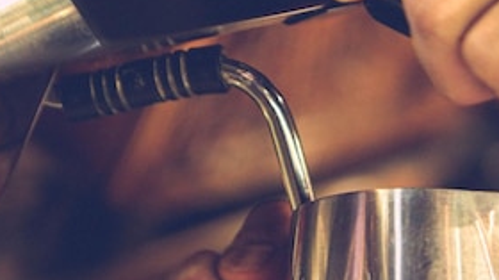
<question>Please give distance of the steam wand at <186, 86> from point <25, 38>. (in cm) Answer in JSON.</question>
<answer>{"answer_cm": 5}</answer>
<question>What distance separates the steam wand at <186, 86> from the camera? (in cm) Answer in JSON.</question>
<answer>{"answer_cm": 39}</answer>
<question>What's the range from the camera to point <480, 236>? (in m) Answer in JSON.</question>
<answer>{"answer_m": 0.34}</answer>
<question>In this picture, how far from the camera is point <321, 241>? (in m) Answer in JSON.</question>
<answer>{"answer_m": 0.35}</answer>
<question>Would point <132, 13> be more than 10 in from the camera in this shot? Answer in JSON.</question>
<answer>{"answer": true}</answer>
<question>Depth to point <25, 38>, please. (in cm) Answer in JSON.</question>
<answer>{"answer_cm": 36}</answer>
